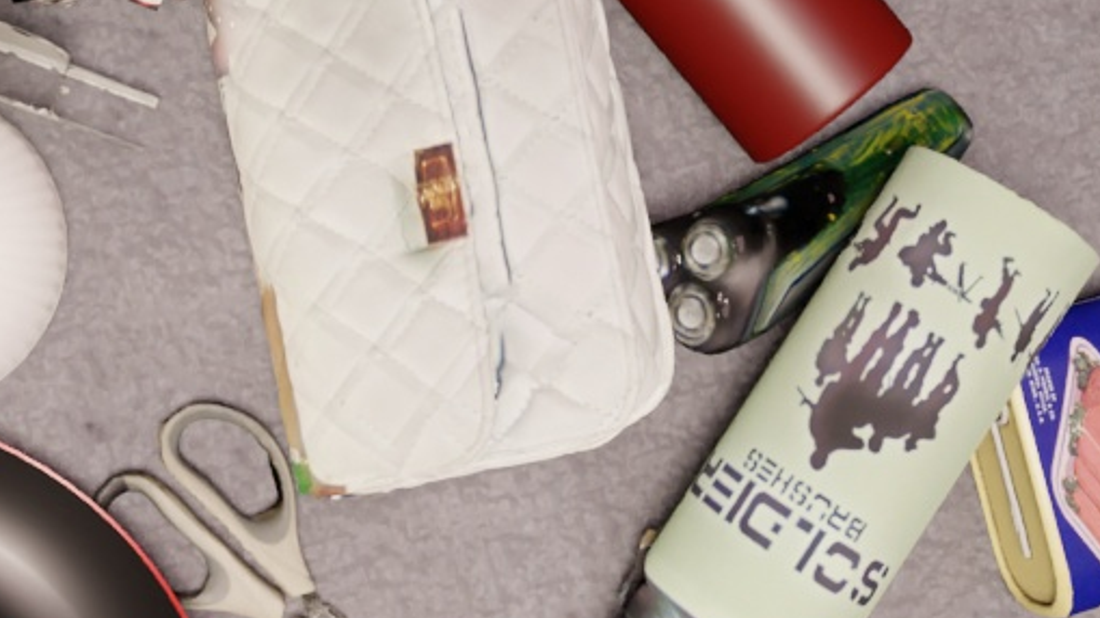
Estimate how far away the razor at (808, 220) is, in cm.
72.4
